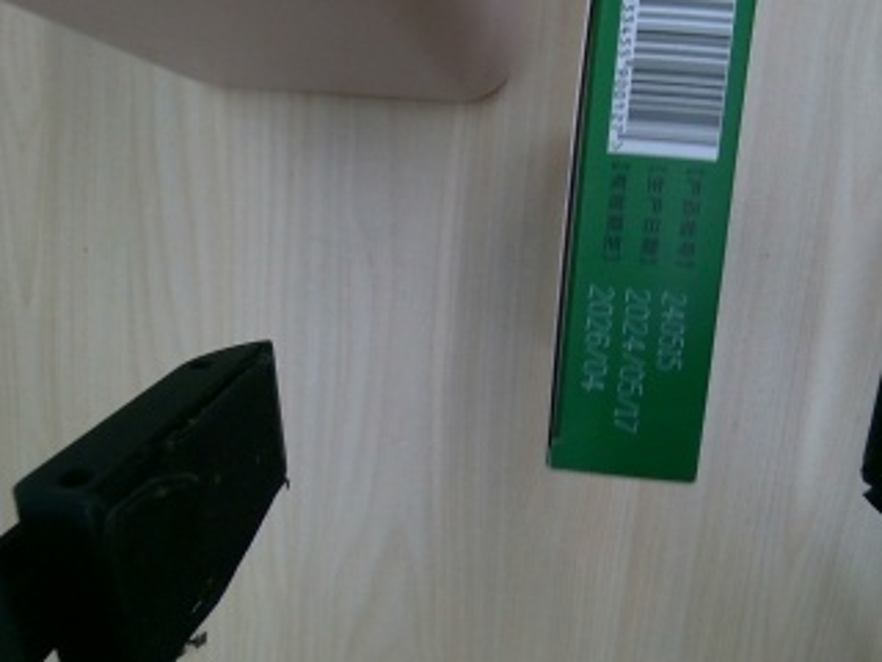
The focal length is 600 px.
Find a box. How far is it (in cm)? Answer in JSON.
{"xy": [651, 277], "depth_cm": 11.0}
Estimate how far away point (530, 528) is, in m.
0.27
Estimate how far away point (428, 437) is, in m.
0.27
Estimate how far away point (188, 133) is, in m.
0.26
